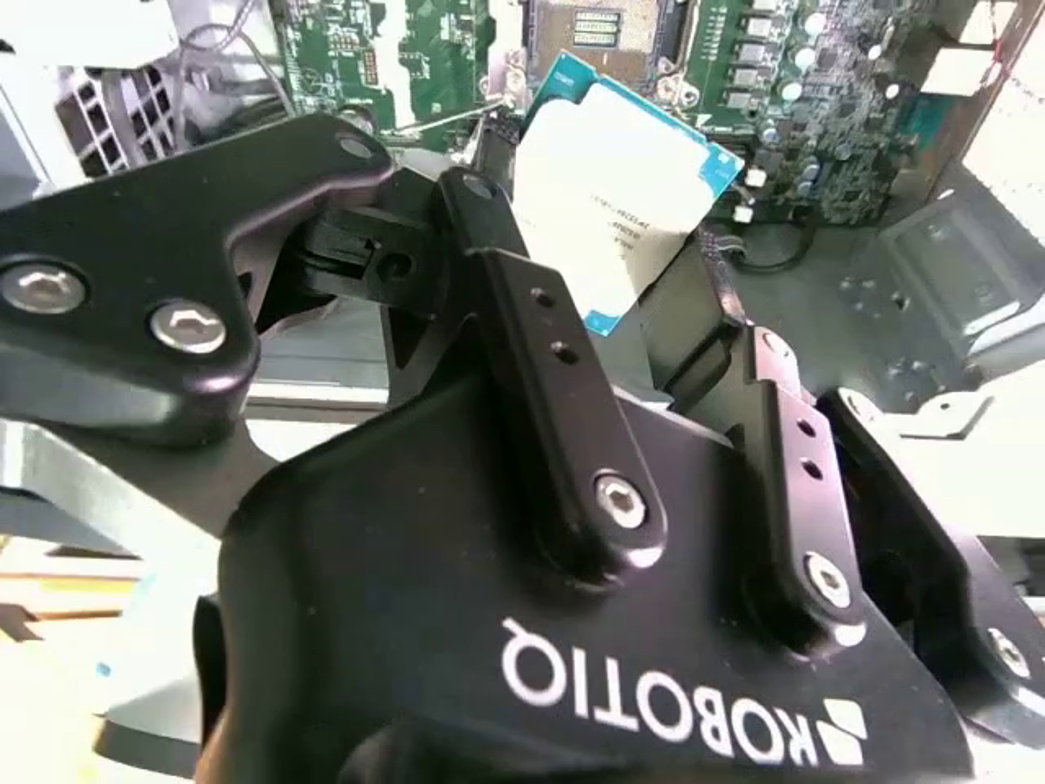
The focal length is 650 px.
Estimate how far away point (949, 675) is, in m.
0.078
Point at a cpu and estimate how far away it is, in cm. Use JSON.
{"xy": [629, 172], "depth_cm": 12.8}
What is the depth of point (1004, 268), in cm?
24.1
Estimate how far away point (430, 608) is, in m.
0.051
